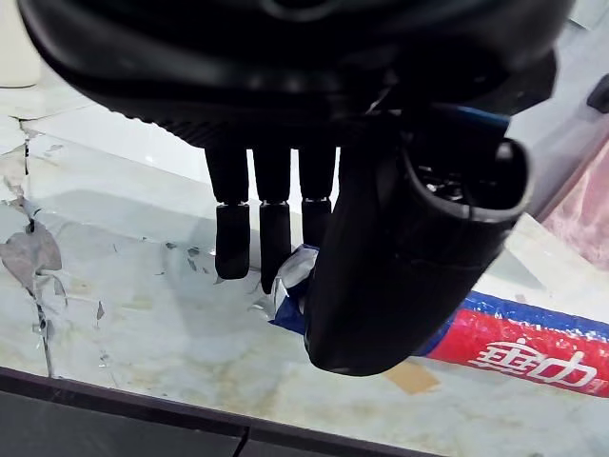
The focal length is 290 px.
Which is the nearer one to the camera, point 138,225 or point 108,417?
point 138,225

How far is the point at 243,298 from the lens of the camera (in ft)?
0.51

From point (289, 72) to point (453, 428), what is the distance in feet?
0.85

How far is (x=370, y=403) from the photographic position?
199mm

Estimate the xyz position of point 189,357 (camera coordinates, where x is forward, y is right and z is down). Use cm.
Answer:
(17.7, -7.9, 7.2)

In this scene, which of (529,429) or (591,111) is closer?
(529,429)

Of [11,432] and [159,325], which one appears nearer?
[159,325]

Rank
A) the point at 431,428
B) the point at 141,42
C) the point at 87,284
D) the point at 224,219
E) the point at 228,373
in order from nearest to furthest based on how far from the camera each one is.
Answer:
the point at 141,42
the point at 224,219
the point at 87,284
the point at 228,373
the point at 431,428

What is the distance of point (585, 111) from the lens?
1.853 feet

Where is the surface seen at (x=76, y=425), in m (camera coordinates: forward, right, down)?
(0.215, -0.183, 0.140)

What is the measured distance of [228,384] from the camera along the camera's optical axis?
19.0 cm

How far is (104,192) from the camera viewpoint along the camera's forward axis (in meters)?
0.17

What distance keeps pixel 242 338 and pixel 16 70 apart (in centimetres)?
27.1

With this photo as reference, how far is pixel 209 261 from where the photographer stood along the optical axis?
14.5 centimetres

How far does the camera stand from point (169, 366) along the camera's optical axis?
18.1 cm

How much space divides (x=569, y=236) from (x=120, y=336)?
82.8 centimetres

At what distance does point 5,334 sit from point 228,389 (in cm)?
13.7

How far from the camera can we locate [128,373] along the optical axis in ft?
0.61

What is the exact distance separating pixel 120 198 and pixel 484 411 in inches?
10.90

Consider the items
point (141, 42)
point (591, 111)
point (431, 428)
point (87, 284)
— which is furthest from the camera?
point (591, 111)

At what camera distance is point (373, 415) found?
0.21 meters

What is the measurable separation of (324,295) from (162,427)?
0.23 m

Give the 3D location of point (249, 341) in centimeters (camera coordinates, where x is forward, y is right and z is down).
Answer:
(17.0, -4.1, 6.0)
